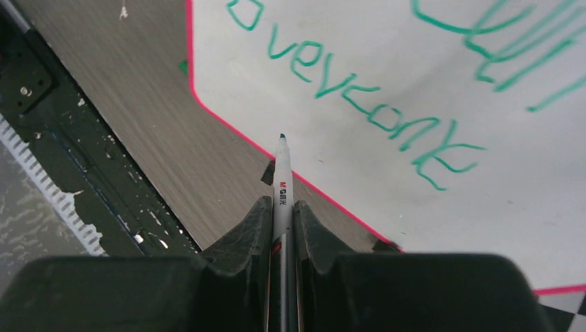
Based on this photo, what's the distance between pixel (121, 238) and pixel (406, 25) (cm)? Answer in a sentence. The 3D distance between pixel (121, 238) and pixel (406, 25) comes to 38.7 cm.
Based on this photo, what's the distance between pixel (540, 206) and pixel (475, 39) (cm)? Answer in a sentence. The 3D distance between pixel (540, 206) and pixel (475, 39) comes to 11.2 cm.
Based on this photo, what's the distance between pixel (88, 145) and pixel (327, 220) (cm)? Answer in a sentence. The 3D distance between pixel (88, 145) and pixel (327, 220) comes to 30.5 cm.
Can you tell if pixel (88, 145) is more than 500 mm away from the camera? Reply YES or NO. NO.
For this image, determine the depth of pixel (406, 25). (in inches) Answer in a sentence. Pixel (406, 25) has a depth from the camera of 5.9 in.
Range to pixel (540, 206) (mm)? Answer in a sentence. The range from the camera to pixel (540, 206) is 178 mm.
